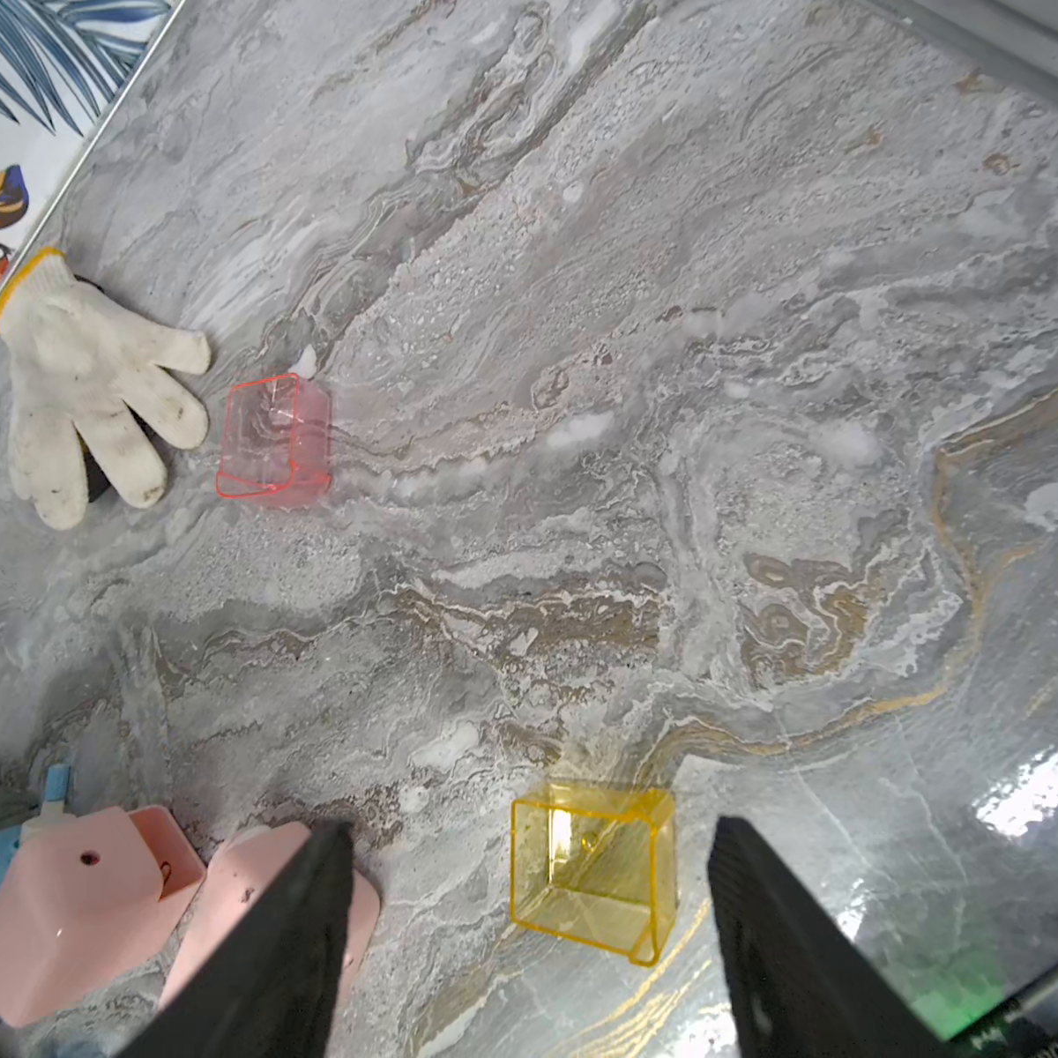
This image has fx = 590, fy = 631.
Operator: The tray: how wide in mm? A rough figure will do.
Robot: 73mm
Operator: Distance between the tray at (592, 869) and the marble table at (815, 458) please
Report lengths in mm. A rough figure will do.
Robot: 185mm
